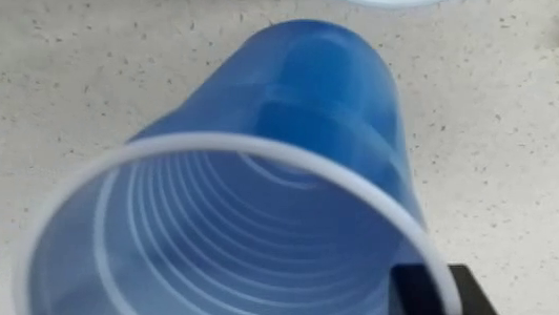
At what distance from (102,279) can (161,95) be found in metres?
0.228

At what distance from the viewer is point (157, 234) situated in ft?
0.654

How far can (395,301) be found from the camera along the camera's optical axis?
0.151 m

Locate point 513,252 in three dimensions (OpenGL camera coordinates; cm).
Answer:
(14.1, -5.7, -45.8)

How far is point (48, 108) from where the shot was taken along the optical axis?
15.80 inches

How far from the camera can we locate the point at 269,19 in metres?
0.374

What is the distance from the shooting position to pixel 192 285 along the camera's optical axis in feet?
0.655

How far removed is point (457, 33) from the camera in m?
0.378

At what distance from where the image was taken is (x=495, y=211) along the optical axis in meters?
0.440

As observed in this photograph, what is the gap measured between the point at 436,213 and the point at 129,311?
28.6 cm

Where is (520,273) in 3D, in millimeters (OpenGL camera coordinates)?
(149, -72, -468)

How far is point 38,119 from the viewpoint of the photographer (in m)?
0.405

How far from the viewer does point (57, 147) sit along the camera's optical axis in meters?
0.415

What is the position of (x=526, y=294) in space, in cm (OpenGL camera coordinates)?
(15.7, -8.7, -47.9)

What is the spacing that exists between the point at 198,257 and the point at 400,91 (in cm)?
21.6
